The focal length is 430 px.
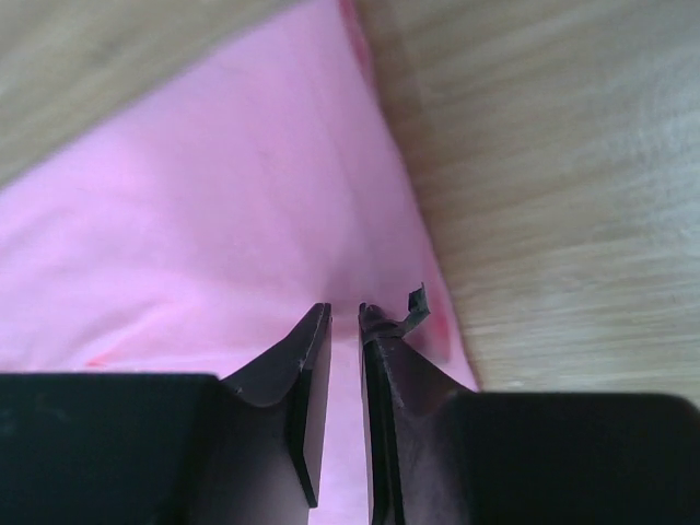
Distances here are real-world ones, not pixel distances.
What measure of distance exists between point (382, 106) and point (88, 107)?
0.408 ft

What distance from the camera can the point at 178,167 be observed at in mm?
166

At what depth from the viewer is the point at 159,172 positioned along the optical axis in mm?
170

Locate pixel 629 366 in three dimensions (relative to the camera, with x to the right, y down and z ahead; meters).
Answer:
(0.089, 0.034, 0.136)

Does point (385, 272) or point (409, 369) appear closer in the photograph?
point (409, 369)

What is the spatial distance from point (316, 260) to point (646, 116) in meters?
0.109

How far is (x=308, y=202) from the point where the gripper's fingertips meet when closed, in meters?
0.041

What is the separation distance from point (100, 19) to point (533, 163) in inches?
6.13

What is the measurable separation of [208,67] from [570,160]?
11.8cm

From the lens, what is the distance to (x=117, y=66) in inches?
6.19

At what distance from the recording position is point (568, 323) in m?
0.138

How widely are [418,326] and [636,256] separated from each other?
0.231ft

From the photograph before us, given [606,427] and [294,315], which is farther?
[294,315]

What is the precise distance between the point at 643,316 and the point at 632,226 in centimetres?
3.0

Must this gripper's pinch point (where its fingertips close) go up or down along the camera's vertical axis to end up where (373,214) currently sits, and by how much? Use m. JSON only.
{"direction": "up", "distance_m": 0.034}

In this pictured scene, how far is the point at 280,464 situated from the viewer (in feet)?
0.200

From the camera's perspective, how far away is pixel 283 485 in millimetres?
68

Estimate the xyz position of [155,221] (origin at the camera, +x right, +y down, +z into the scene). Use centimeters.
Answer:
(-8.3, -1.7, 18.1)

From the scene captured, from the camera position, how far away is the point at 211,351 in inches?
8.02

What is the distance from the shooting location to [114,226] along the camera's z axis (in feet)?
0.631

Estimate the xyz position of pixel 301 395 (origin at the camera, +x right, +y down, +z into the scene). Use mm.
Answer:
(-9, 24, 78)

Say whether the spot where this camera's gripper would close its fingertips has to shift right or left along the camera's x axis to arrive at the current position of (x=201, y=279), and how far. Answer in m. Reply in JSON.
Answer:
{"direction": "left", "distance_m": 0.062}

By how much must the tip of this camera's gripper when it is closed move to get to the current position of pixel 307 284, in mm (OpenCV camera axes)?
(-14, -9, 17)

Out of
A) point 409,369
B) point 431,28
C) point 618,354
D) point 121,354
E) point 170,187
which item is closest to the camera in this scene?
point 409,369

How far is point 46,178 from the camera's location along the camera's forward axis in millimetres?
199

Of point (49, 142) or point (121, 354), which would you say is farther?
point (121, 354)

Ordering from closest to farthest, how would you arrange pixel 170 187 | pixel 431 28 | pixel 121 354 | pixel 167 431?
pixel 167 431
pixel 431 28
pixel 170 187
pixel 121 354
